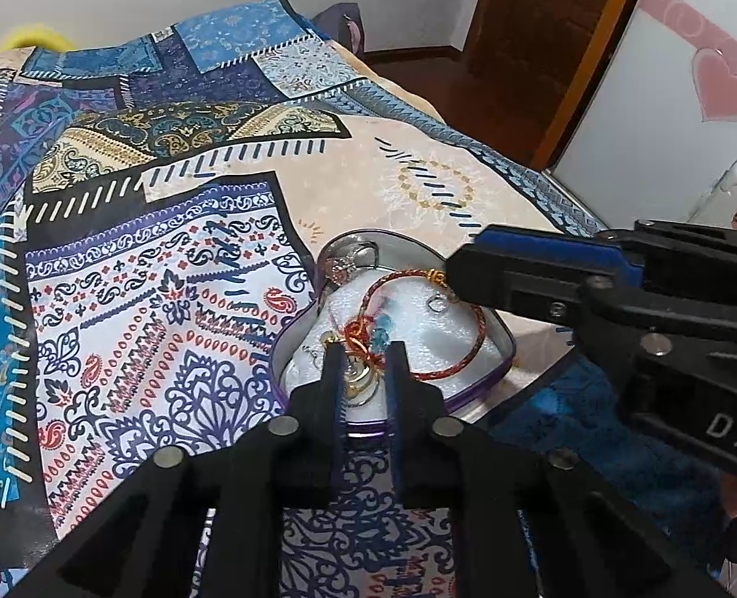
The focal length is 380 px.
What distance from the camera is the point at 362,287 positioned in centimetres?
17.8

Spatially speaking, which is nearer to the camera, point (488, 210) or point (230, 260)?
point (230, 260)

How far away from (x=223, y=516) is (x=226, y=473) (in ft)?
0.06

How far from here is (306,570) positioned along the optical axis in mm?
117

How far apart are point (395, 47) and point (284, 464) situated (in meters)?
2.00

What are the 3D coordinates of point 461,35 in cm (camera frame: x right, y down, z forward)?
(53.6, -147.2, 169.6)

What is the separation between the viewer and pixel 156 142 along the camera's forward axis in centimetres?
20.4

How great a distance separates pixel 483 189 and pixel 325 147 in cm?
11.8

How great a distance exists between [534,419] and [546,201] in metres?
0.18

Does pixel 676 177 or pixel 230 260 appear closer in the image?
pixel 230 260

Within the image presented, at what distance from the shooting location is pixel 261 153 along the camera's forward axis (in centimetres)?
22.5

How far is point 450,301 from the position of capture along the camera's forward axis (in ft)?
0.57

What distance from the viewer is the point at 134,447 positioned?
132mm

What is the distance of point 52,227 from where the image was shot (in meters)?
0.16

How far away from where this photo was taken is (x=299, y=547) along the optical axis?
0.403ft

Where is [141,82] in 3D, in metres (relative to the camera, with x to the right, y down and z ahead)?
(-0.347, -0.316, 0.420)

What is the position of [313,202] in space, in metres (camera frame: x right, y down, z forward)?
(-0.034, -0.060, 0.229)

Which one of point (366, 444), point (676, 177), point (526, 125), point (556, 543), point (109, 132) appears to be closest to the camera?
point (556, 543)

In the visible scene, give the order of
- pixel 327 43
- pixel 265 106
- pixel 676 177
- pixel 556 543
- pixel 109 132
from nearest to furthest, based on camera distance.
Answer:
pixel 556 543, pixel 109 132, pixel 265 106, pixel 327 43, pixel 676 177

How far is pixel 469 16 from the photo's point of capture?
157.3cm

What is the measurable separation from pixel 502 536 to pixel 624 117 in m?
1.19

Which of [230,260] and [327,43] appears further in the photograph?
[327,43]

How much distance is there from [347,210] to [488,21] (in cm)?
198.8
